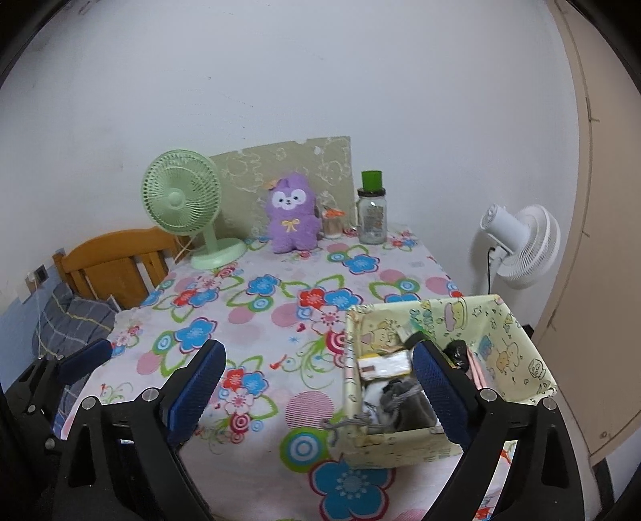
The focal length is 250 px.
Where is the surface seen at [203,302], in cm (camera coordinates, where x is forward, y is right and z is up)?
(48.3, -24.5, -5.9)

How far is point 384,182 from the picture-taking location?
68.6 centimetres

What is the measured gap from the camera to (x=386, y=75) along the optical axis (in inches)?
20.28

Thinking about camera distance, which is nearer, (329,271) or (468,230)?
(329,271)

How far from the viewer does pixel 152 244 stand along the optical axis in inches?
28.96

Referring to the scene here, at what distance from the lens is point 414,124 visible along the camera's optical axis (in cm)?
59.1

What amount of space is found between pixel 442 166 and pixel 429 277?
0.42 metres

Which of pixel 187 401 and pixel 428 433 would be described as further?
pixel 428 433

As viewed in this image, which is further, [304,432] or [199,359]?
[304,432]

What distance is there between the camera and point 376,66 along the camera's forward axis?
502mm

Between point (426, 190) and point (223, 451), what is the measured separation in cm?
80.4

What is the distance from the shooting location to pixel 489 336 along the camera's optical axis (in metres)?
0.25

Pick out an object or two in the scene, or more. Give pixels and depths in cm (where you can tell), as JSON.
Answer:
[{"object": "white fan", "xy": [521, 249], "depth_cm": 56.1}, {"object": "small jar", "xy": [333, 223], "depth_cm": 67.0}, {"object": "door", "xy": [601, 241]}, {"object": "green lid", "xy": [372, 181], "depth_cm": 55.8}, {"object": "purple plush toy", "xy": [289, 221], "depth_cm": 61.7}, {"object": "green desk fan", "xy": [184, 200], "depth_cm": 48.2}]

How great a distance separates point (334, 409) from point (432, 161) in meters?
0.72

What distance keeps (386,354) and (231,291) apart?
1.275 ft

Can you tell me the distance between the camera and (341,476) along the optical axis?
7.31 inches

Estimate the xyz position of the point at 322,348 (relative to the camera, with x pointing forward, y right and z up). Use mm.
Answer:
(349, 6, -107)

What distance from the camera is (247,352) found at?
35.4 centimetres
